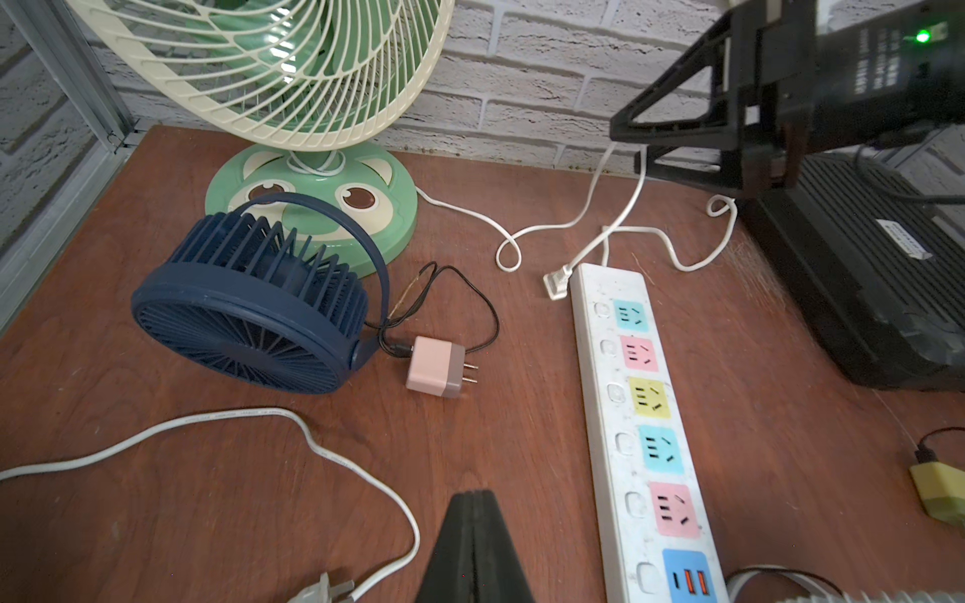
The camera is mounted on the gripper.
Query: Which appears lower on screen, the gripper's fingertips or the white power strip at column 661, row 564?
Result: the white power strip at column 661, row 564
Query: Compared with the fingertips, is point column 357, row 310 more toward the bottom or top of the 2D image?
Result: top
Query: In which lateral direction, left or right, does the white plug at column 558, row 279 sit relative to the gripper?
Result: right
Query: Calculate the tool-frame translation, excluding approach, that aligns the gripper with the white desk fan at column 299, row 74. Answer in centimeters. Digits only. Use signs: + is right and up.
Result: -12, 12
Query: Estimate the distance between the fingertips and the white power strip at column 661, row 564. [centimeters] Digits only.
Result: 22
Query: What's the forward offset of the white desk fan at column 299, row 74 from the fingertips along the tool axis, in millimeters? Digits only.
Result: 216
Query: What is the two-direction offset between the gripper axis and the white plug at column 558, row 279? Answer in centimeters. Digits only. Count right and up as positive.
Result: 9, -5
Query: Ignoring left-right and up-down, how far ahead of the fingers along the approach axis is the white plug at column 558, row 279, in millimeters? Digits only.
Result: 279
